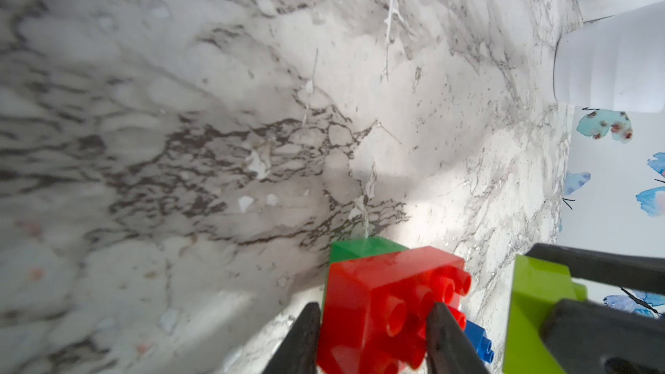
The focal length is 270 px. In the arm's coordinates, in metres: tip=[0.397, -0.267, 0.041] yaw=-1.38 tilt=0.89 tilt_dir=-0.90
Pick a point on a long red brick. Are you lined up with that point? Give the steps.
Long red brick: at (382, 289)
Spot straight below the gripper: (370, 313)
Error right in the image ≈ -0.011 m, ignoring height (the point only appears right of the landing spot because of the viewpoint)
Error up in the image ≈ 0.018 m
Image right, in the arm's axes = (cos(yaw), sin(yaw)) = (cos(-1.38), sin(-1.38)) = (0.190, -0.982)
Image up, in the arm's axes = (-sin(yaw), cos(yaw)) = (0.982, 0.190)
Move = error right × image right + error up × image up = -0.011 × (0.190, -0.982) + 0.018 × (0.982, 0.190) = (0.016, 0.014) m
New position = tip + move = (0.397, -0.267) + (0.016, 0.014) = (0.413, -0.253) m
Length of the move = √(0.016² + 0.014²) = 0.021 m
Lined up (within 0.02 m)? 0.021 ≥ 0.02, so no
